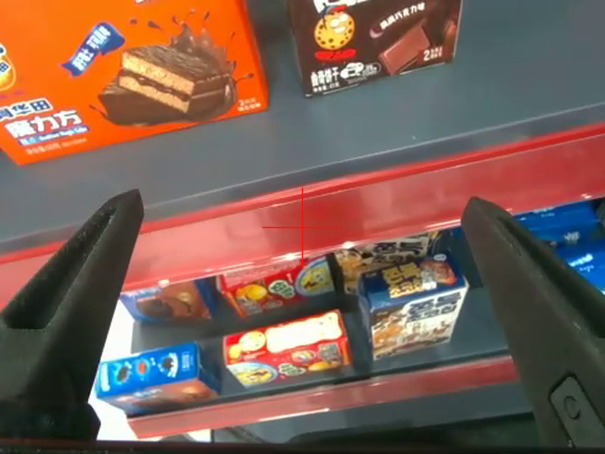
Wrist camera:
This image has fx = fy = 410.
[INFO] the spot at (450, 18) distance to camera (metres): 0.23
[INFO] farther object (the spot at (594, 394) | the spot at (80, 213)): spot at (80, 213)
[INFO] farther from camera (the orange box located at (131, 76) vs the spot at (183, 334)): spot at (183, 334)
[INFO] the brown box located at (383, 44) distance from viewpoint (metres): 0.23
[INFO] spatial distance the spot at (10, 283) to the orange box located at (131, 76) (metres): 0.14
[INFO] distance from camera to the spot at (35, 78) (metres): 0.21
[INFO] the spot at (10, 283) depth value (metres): 0.23
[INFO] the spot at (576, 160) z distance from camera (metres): 0.22
